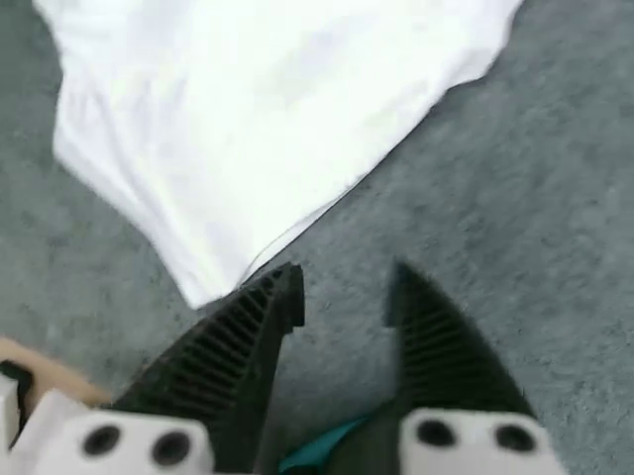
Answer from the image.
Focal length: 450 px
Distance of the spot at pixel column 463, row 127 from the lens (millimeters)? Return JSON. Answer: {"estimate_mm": 242}
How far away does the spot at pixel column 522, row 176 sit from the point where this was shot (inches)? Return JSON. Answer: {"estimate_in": 10.1}
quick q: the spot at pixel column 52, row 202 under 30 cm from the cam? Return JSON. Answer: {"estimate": true}
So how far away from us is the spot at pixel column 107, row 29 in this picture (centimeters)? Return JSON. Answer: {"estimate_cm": 19.3}
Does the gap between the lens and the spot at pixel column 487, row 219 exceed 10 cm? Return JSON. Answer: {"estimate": true}
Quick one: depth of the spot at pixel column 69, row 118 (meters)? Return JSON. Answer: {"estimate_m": 0.198}
